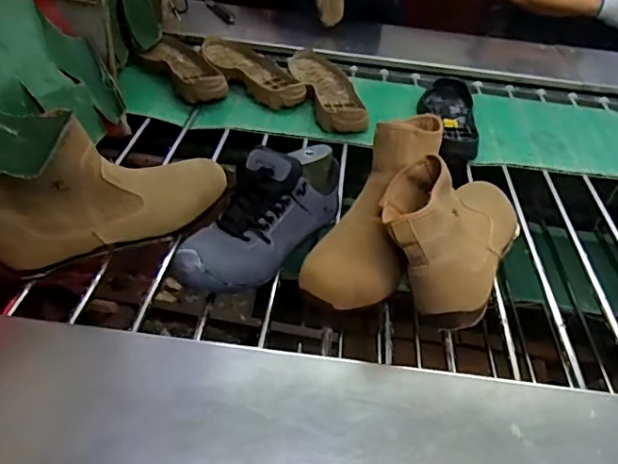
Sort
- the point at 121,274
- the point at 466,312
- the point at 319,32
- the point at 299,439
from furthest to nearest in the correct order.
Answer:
the point at 319,32
the point at 121,274
the point at 466,312
the point at 299,439

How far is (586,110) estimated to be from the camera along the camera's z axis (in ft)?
3.59

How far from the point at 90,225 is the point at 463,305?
429 millimetres

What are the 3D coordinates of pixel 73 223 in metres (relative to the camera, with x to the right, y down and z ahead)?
(-0.267, -0.009, 0.598)

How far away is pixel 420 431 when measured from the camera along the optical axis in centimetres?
47.3

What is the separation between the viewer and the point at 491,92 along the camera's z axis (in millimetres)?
1129

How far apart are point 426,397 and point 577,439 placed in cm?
13.9

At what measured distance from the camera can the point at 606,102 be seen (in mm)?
1147

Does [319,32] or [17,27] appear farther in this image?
[319,32]

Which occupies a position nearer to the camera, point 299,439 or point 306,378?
point 299,439

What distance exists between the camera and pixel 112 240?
2.058 ft

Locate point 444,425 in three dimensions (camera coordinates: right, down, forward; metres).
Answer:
(0.123, 0.176, 0.477)

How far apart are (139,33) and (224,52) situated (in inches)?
6.79

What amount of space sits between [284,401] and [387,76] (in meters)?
0.85

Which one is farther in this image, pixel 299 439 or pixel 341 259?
pixel 341 259

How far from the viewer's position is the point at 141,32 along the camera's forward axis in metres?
1.06

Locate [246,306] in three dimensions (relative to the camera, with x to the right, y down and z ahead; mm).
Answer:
(-107, 127, 901)

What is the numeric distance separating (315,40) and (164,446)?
110.5 centimetres

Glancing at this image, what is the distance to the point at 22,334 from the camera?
54.5cm

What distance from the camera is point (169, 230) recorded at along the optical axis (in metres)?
0.66

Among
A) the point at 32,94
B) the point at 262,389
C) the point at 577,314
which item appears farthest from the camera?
the point at 577,314

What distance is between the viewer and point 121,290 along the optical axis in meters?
0.93
